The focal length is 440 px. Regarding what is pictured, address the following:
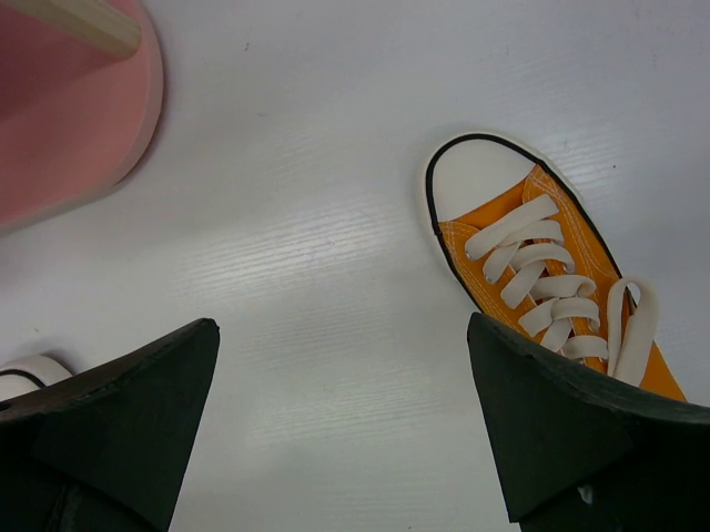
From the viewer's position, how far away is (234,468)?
349 mm

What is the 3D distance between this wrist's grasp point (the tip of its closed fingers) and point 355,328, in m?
0.17

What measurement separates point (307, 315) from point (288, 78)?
0.561 ft

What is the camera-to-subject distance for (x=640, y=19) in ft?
0.85

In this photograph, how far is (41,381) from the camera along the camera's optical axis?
355mm

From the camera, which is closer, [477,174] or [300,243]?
[477,174]

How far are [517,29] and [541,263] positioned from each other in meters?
0.15

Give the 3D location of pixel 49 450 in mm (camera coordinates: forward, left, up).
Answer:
(68, 49, -29)

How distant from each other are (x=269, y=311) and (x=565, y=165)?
227 millimetres

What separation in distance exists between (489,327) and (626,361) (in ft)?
0.43

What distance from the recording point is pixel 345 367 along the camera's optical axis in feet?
1.05

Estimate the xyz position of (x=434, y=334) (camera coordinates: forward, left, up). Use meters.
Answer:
(0.303, -0.053, -0.045)

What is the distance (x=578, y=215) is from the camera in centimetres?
24.7

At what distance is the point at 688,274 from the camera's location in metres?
0.26

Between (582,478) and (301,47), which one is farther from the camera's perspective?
(301,47)

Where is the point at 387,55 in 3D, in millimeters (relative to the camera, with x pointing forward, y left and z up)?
(294, -21, 144)

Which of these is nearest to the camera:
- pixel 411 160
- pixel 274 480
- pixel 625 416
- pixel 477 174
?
pixel 625 416

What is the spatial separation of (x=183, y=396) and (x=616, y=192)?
0.27 meters

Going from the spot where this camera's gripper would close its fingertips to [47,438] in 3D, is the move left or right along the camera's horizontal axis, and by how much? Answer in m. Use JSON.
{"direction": "left", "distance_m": 0.043}

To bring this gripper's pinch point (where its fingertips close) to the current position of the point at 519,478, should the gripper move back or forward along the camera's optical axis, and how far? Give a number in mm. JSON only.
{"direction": "back", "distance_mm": 45}

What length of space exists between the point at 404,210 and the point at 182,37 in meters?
0.21

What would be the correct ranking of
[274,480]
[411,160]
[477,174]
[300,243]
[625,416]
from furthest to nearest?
[274,480], [300,243], [411,160], [477,174], [625,416]

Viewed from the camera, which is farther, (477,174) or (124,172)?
(124,172)

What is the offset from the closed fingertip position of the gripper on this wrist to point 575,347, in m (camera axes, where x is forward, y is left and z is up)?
(0.069, -0.115, -0.020)

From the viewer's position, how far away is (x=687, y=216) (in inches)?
10.28

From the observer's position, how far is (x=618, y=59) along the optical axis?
26.3 cm

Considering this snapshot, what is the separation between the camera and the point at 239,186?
12.86 inches
